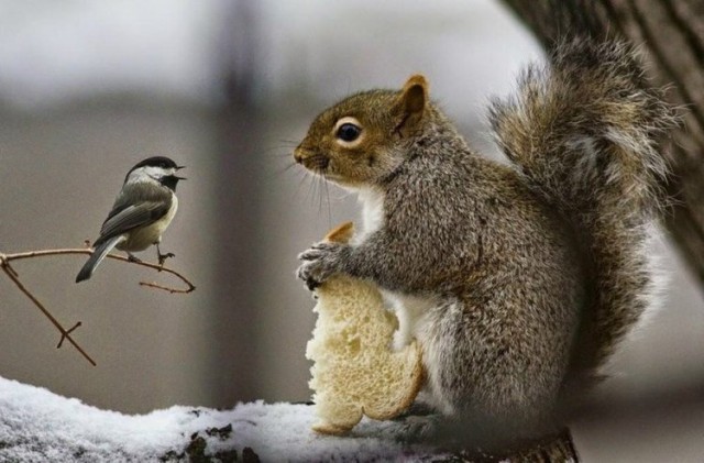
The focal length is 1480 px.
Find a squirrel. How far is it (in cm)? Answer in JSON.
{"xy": [505, 229], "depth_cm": 88.2}
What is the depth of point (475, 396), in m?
0.864
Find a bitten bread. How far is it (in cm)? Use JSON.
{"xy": [356, 354], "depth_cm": 80.8}
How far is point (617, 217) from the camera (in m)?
0.894
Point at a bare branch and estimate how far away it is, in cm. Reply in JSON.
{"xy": [108, 256], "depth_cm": 67.1}
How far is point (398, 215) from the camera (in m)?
0.906
